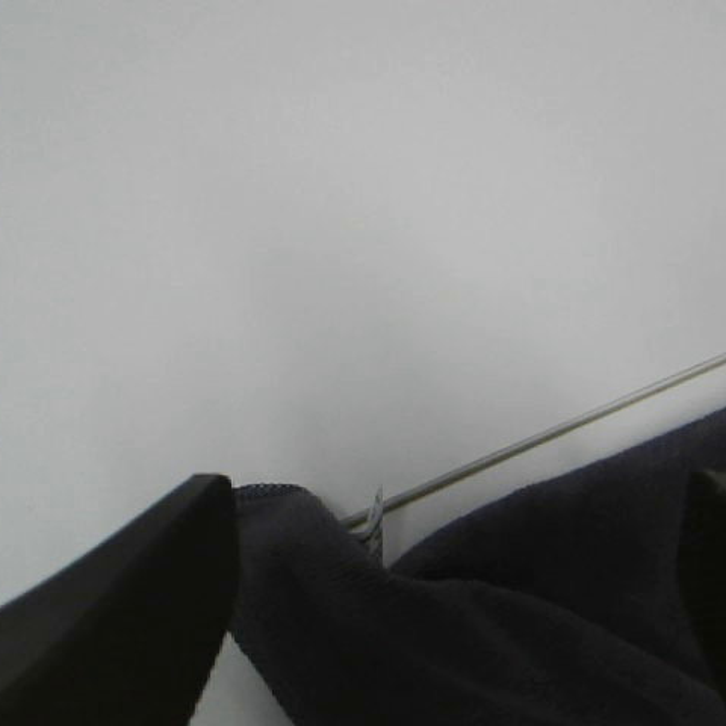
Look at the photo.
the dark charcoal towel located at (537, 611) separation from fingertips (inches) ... 4.4
